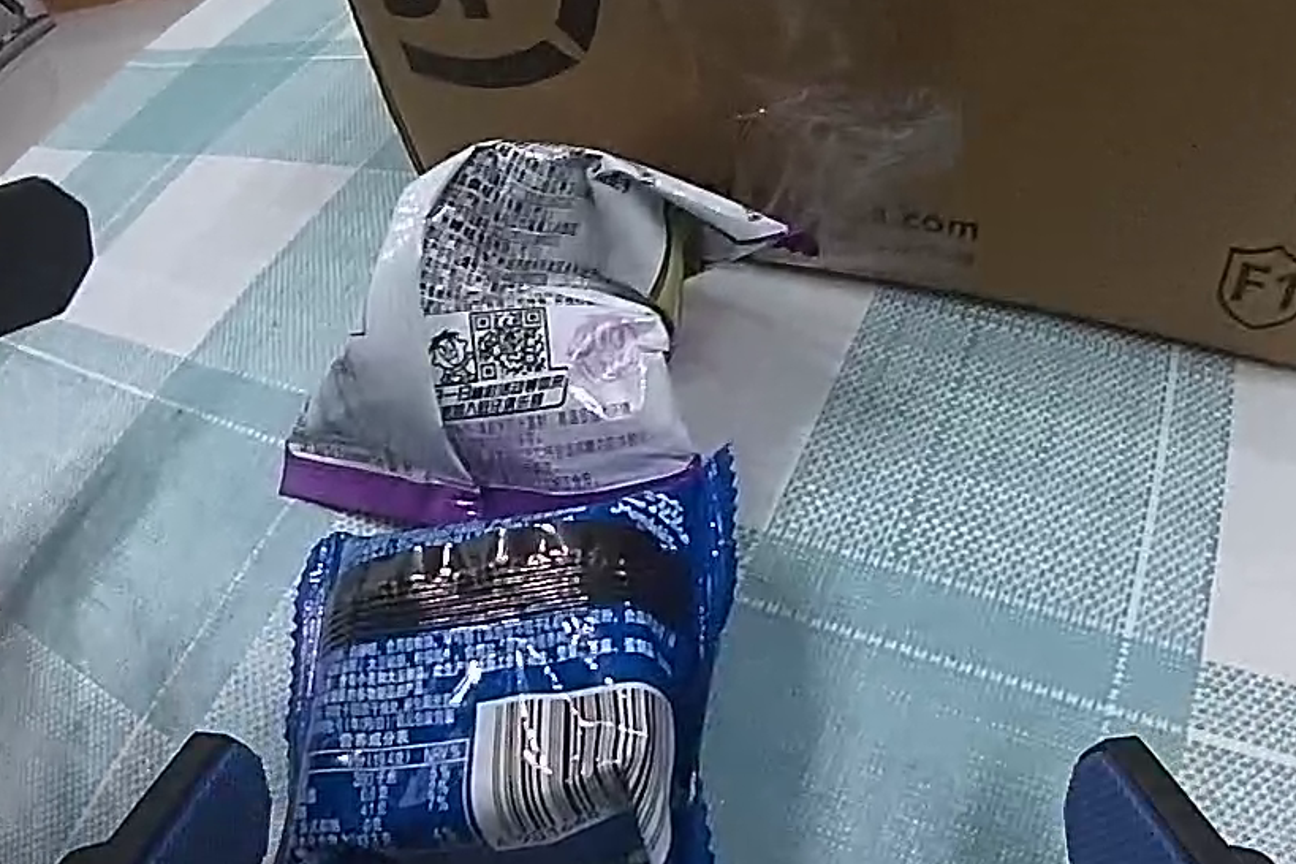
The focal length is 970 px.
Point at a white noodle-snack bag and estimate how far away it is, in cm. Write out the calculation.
Location: (504, 378)
Endpoints: (368, 288), (679, 419)
Apparent span = sqrt((679 - 368)**2 + (419 - 288)**2) = 337 px
Real span ~ 5.5 cm
Depth = focal length * real span / apparent span = 970 * 5.5 / 337 = 15.8 cm
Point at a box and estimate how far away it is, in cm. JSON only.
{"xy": [1048, 43], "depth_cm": 14.5}
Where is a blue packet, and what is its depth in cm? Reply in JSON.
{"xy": [494, 693], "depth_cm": 13.1}
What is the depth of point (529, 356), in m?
0.154
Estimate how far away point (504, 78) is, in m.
0.200
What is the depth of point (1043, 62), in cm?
14.9
